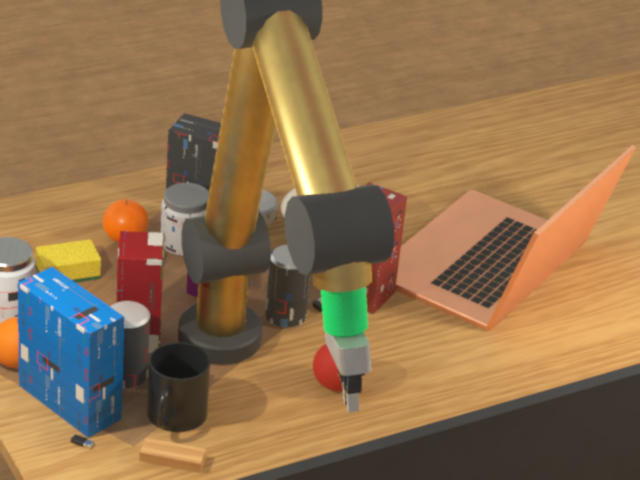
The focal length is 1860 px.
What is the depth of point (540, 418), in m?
2.62
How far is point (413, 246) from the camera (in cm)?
316.7
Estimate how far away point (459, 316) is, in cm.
301.8
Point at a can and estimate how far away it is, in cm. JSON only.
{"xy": [286, 291], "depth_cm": 291.7}
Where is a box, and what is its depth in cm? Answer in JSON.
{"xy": [142, 275], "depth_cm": 279.5}
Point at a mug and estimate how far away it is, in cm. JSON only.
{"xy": [178, 387], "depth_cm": 268.1}
